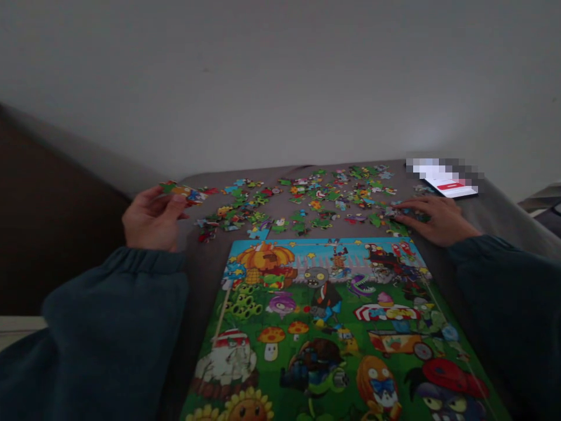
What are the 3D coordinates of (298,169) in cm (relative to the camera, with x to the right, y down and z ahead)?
(4.6, -13.5, 46.1)

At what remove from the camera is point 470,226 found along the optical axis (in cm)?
23.6

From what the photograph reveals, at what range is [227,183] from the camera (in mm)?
450

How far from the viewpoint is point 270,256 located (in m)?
0.302

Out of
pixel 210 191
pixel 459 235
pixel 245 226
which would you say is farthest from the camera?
pixel 210 191

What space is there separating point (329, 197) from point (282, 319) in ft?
0.921

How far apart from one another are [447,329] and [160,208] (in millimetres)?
424

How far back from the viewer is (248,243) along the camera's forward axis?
32.4 centimetres

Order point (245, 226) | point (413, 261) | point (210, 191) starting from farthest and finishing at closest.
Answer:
point (210, 191), point (245, 226), point (413, 261)

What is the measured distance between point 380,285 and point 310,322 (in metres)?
0.113

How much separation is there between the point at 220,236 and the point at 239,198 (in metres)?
0.113

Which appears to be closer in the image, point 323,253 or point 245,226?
point 323,253

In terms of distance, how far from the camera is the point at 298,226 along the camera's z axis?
0.340 meters

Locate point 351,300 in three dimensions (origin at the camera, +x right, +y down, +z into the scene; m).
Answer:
(0.093, 0.158, 0.237)

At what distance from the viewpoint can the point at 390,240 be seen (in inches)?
11.62

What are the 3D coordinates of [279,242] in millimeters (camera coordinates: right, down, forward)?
(-1, 73, 320)

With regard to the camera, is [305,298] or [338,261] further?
[338,261]

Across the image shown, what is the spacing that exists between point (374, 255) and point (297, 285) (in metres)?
0.135

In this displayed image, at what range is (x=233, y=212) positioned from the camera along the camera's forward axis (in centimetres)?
37.4

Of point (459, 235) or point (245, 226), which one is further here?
point (245, 226)

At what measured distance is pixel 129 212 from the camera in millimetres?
270

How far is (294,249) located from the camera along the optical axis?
1.006 ft

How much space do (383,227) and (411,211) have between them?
0.076 meters
